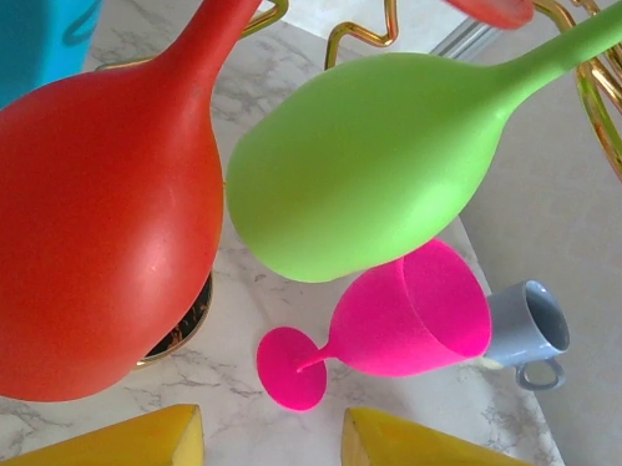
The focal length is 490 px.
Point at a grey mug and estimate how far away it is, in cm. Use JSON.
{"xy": [530, 328], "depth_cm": 52.4}
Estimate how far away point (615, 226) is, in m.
0.628
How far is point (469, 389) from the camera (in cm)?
56.8
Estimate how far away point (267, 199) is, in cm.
19.0
